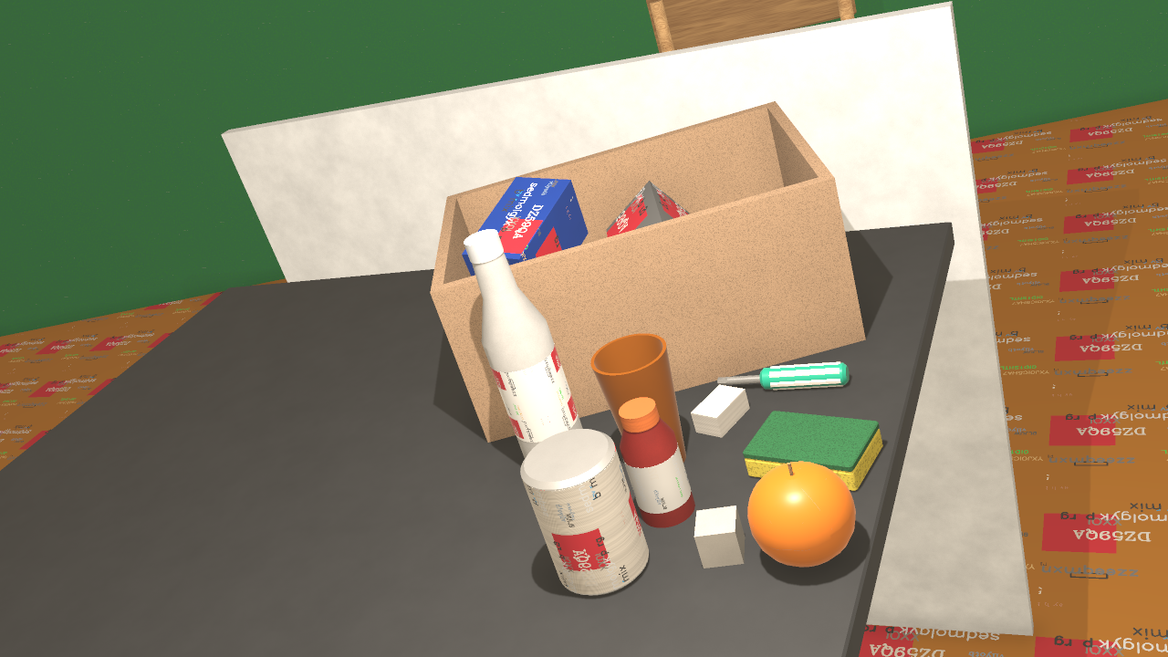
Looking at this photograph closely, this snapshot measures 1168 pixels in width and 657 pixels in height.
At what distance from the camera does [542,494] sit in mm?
811

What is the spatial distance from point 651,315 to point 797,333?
142mm

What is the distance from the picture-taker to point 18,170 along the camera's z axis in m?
3.926

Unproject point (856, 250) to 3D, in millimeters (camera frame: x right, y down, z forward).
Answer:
(302, -87, 1235)

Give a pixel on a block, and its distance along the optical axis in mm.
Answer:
(720, 411), 990 mm

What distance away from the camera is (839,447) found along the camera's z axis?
88.7 cm

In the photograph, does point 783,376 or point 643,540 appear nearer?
point 643,540

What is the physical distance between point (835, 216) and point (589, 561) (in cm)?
39.6

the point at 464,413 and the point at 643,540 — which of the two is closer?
the point at 643,540

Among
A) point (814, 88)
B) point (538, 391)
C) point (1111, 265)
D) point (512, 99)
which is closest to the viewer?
point (538, 391)

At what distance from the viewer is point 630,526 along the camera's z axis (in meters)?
0.842

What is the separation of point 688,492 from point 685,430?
122 mm

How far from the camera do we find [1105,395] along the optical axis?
2.109 metres

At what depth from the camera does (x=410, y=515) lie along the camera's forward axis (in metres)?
1.023

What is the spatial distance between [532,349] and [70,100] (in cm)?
336.6

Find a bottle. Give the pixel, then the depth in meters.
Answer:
(654, 465), 0.874 meters

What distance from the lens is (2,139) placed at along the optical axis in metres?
3.874

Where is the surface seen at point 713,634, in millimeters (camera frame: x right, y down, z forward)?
(91, 215, 783)

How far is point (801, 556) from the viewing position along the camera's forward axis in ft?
2.576
